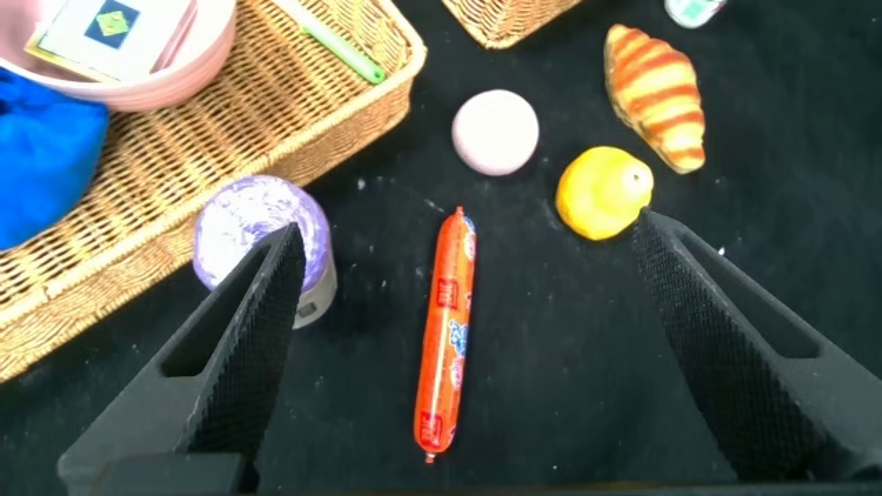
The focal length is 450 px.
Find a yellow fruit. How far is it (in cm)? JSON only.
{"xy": [604, 186], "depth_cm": 32.4}
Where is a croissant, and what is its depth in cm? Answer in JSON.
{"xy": [651, 73], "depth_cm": 38.3}
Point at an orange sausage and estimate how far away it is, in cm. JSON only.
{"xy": [436, 414], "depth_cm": 28.7}
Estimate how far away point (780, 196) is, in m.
0.433
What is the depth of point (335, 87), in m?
0.358
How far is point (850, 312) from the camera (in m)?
0.413
